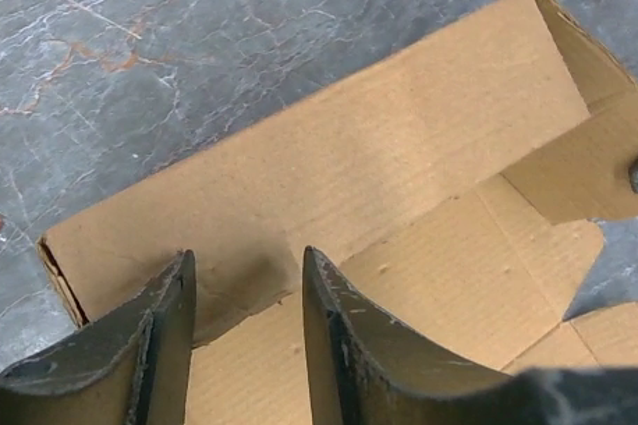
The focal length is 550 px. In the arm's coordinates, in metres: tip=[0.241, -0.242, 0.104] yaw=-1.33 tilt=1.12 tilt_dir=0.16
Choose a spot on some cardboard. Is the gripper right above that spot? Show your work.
Cardboard: at (449, 173)
Going straight down, the gripper lands at: (244, 269)
Offset right in the picture: about 0.064 m
Offset up in the picture: about 0.030 m
Picture right, in the arm's axes = (cos(yaw), sin(yaw)) = (cos(-1.33), sin(-1.33)) = (0.238, -0.971)
Picture up, in the arm's axes = (-sin(yaw), cos(yaw)) = (0.971, 0.238)
Move = offset right * picture right + offset up * picture up = 0.064 * (0.238, -0.971) + 0.030 * (0.971, 0.238) = (0.044, -0.055) m
New position = tip + move = (0.241, -0.242) + (0.044, -0.055) = (0.285, -0.297) m
Length of the move = sqrt(0.044^2 + (-0.055)^2) = 0.070 m
Lined up (within 0.02 m)? 0.070 >= 0.02, so no
